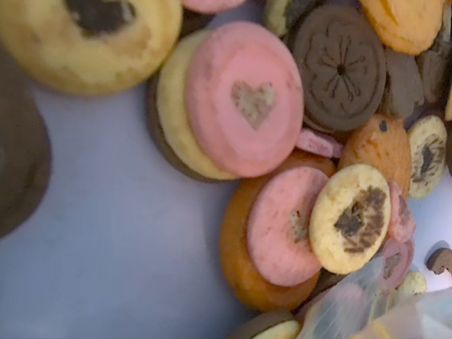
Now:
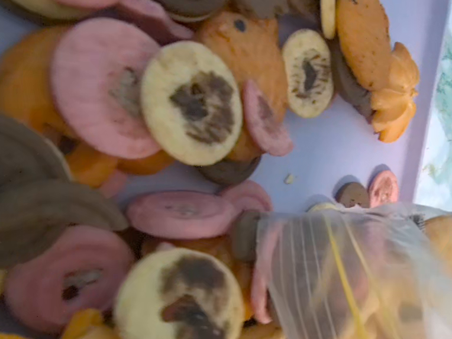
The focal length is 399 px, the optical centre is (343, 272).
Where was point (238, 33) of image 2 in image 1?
[382, 135]
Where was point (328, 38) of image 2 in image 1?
[448, 120]
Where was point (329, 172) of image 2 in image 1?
[425, 240]
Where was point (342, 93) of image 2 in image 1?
[451, 169]
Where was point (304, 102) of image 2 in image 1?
[419, 185]
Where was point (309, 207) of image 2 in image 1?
[404, 276]
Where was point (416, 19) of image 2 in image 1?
out of view
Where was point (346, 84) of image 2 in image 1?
out of view
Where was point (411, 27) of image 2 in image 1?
out of view
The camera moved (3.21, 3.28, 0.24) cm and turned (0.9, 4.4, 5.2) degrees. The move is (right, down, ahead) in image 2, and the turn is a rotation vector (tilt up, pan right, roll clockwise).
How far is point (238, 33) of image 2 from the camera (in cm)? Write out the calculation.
Same point in image 1: (382, 135)
Lens distortion: small, but non-square pixels can throw off triangulation
Depth by eye ~ 12.8 cm
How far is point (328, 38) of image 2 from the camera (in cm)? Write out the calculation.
Same point in image 1: (448, 120)
Lens distortion: small, but non-square pixels can throw off triangulation
Depth by eye ~ 16.7 cm
